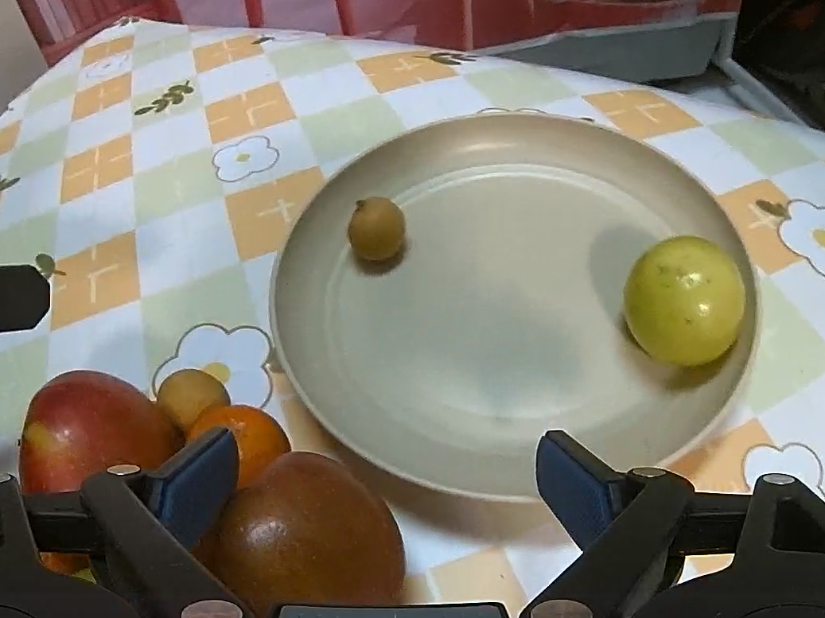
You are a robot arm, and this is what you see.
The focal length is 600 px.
### If the image were flipped left-to-right, on which side of the small brown fruit @ (376, 228) would the yellow-green fruit @ (684, 300) be, right or left?
left

### Would a hand coming straight in from the right edge of the frame pass the yellow-green fruit @ (684, 300)'s horizontal position before reaching the small brown fruit @ (376, 228)'s?
yes

